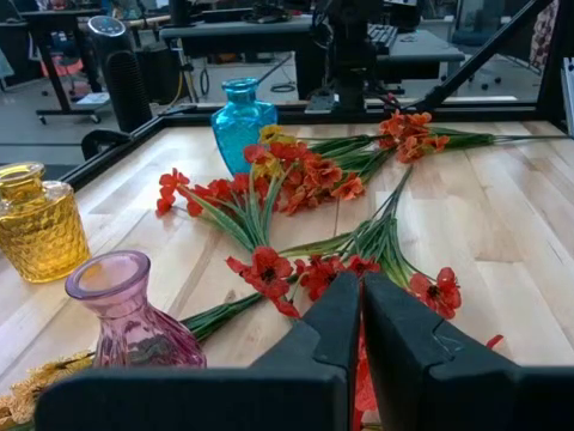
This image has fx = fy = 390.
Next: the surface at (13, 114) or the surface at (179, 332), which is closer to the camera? It's the surface at (179, 332).
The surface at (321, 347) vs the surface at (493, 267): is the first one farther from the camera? nope
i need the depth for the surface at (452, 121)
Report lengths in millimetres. 683 millimetres, roughly.
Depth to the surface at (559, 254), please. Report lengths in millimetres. I'd say 336 millimetres.
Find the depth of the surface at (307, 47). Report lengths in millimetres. Approximately 998 millimetres.
